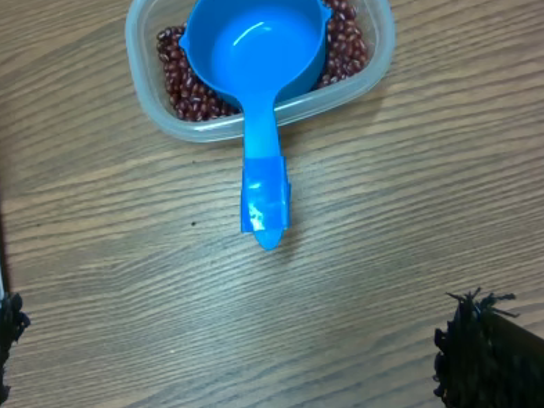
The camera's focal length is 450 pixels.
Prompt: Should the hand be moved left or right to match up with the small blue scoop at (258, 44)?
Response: Right

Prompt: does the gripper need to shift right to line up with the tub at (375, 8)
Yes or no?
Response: Yes

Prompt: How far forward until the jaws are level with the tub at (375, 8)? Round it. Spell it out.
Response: Twenty-one centimetres

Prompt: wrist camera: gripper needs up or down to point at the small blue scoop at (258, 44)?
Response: Up

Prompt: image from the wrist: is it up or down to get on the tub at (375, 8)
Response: Up

